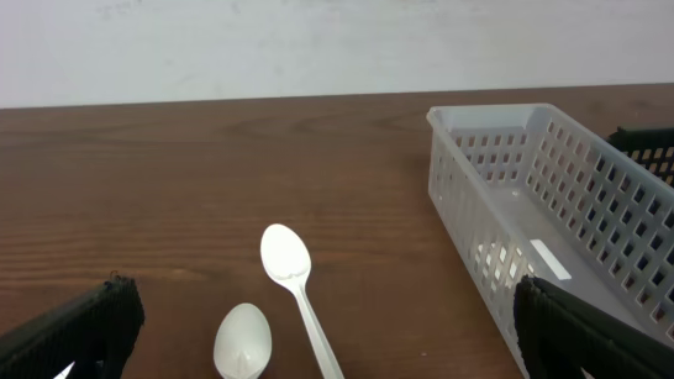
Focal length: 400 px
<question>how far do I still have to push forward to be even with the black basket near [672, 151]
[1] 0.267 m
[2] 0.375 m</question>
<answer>[1] 0.267 m</answer>
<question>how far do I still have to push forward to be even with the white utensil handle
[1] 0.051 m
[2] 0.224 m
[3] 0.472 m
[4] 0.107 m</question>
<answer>[4] 0.107 m</answer>
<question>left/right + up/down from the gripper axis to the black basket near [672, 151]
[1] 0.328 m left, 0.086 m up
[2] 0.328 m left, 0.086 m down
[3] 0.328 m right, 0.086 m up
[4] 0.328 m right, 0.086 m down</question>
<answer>[4] 0.328 m right, 0.086 m down</answer>
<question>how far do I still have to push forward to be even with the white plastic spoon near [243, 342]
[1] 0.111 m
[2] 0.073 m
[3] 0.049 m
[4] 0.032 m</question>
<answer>[1] 0.111 m</answer>
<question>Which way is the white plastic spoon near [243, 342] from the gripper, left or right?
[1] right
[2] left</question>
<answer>[2] left</answer>
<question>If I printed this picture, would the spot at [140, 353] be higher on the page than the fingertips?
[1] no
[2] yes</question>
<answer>[1] no</answer>
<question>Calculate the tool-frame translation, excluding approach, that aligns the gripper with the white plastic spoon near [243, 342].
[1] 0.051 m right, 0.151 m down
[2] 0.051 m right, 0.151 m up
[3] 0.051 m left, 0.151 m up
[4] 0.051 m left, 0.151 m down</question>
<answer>[4] 0.051 m left, 0.151 m down</answer>
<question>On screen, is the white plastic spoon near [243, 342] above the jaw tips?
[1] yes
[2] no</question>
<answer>[2] no</answer>
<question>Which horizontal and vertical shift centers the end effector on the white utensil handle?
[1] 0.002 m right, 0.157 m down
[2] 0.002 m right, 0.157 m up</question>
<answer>[1] 0.002 m right, 0.157 m down</answer>
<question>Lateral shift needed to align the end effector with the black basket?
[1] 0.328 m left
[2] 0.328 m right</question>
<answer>[2] 0.328 m right</answer>
